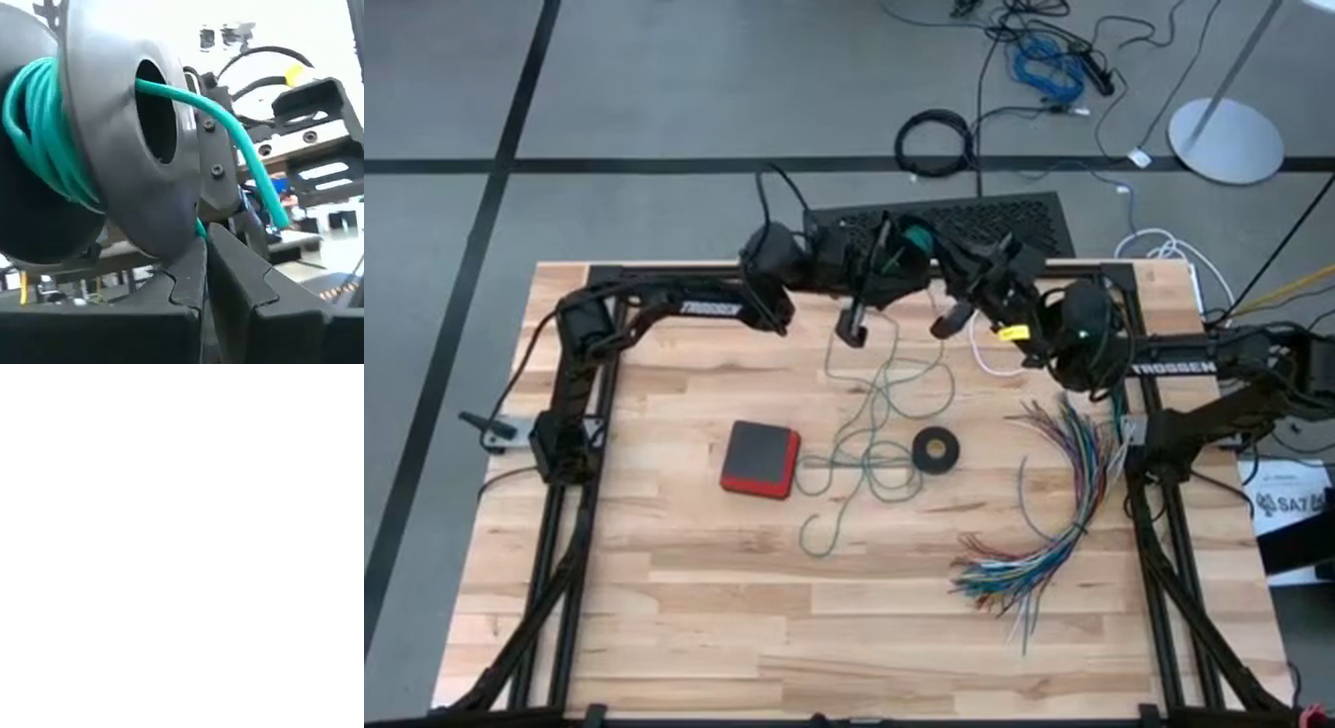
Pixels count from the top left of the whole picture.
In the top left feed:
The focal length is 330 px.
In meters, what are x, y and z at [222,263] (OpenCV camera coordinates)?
(0.010, 0.020, 0.082)

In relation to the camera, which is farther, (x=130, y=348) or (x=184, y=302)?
(x=184, y=302)

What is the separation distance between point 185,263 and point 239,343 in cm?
2.1

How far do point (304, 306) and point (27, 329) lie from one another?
0.045 metres

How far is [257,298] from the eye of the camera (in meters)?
0.062

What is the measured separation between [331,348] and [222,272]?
45 millimetres

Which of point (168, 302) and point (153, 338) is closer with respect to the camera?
point (153, 338)

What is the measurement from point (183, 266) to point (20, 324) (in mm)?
45

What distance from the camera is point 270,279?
0.224 ft

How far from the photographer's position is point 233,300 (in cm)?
7.4

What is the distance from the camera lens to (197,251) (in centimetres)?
8.4

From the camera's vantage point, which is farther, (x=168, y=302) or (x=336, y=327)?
(x=168, y=302)

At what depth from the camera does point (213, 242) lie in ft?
0.303

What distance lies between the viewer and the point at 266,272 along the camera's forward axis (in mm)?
71

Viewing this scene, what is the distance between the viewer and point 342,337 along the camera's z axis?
0.117 feet

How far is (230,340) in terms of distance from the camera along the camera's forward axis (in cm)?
7.7

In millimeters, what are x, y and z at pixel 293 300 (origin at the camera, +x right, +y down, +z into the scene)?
(21, 22, 60)
